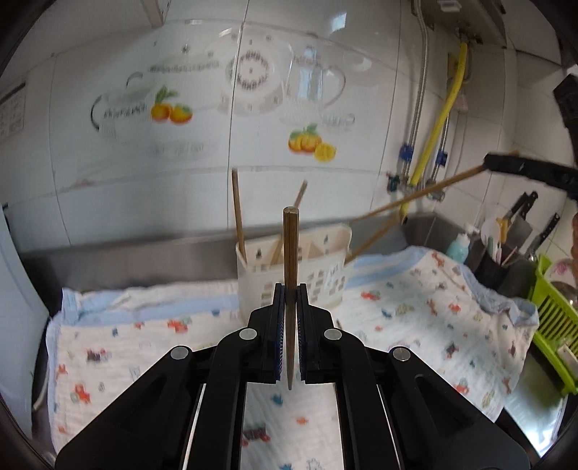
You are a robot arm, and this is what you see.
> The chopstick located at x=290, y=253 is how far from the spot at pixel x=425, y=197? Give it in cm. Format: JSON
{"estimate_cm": 64.7}
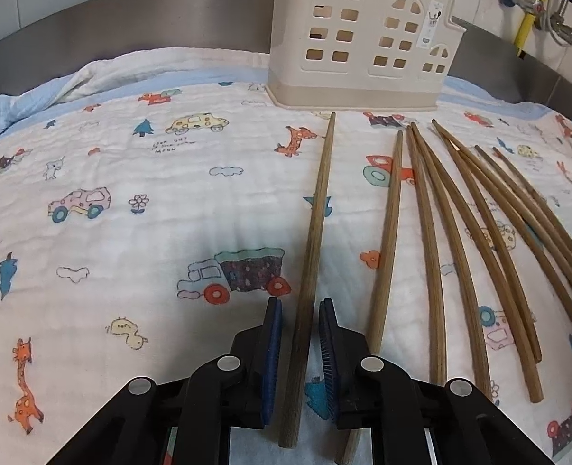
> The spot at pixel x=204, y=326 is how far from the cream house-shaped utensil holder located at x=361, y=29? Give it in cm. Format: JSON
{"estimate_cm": 23.4}
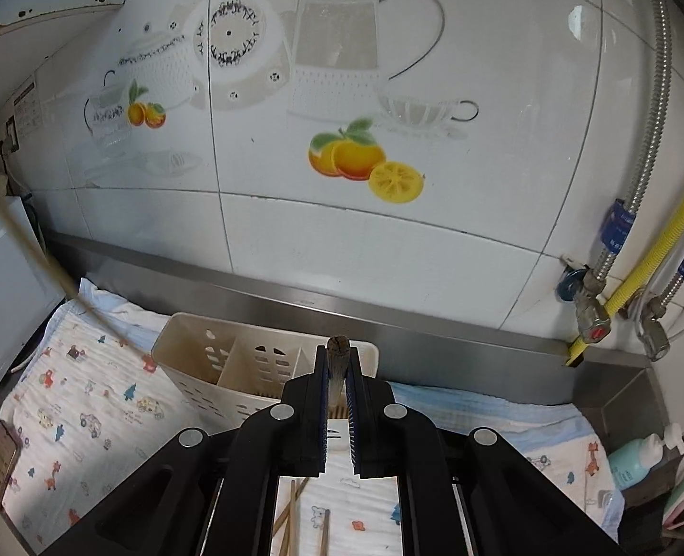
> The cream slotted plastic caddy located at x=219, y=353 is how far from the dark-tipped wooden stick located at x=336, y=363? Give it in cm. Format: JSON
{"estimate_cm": 20.5}
